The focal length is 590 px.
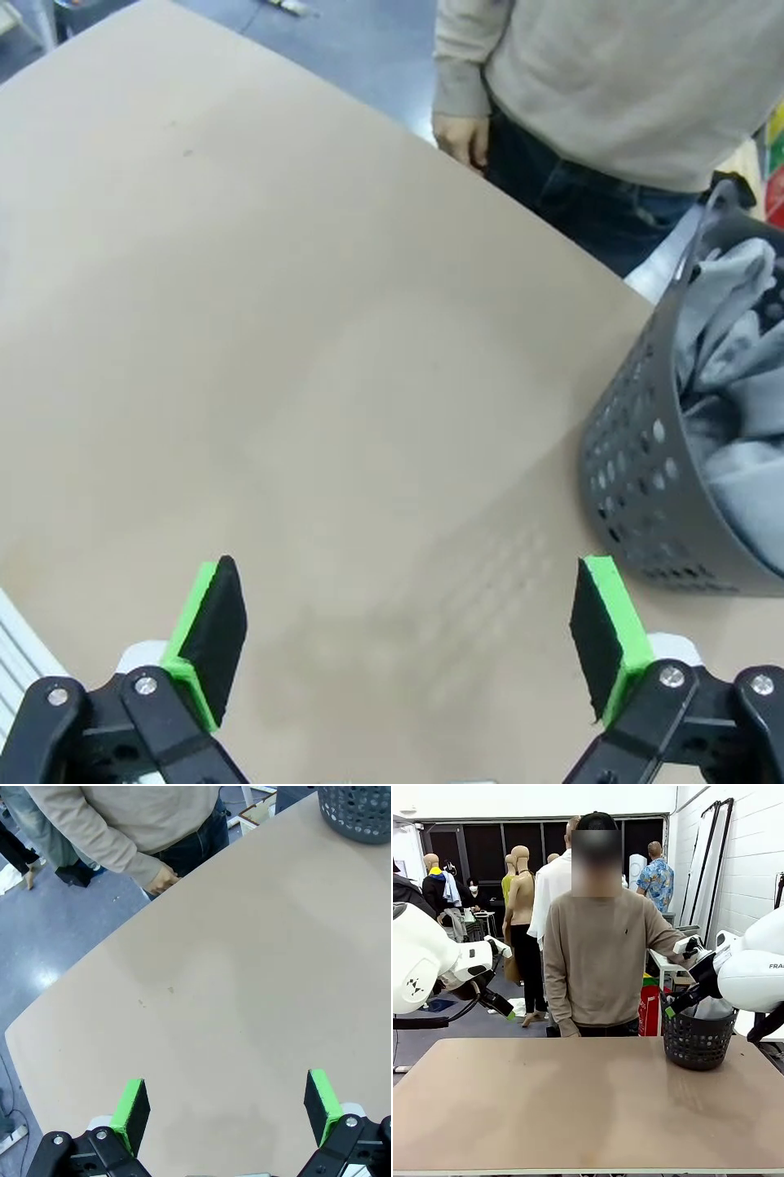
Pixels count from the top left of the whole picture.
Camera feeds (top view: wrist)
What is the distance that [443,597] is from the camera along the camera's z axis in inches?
16.43

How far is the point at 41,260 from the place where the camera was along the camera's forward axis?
1.668 feet

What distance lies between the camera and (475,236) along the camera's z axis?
0.550 m

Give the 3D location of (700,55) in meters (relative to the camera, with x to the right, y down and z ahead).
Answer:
(0.279, -0.313, 0.429)

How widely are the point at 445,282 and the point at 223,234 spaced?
212 millimetres

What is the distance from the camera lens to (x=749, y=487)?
298mm

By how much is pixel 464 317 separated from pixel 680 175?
33.3 centimetres

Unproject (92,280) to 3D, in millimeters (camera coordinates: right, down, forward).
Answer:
(-281, -106, 502)

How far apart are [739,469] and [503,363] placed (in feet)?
0.751

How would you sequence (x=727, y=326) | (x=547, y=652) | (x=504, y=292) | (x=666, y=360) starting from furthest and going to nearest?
(x=504, y=292)
(x=547, y=652)
(x=727, y=326)
(x=666, y=360)

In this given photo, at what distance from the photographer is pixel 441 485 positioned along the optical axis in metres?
0.451

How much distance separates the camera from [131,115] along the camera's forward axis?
59.4 centimetres

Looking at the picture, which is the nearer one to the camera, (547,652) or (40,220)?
(547,652)

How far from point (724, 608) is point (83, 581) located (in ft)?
1.711

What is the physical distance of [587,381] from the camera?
49.7cm

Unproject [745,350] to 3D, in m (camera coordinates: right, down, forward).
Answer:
(0.237, -0.030, 0.350)

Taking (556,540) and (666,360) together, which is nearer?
(666,360)

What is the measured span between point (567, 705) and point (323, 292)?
1.285 feet

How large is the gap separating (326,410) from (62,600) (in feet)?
0.855

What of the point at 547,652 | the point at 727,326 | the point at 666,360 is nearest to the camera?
the point at 666,360

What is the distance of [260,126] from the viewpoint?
1.942 feet

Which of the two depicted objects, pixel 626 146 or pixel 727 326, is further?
pixel 626 146

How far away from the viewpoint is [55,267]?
506mm
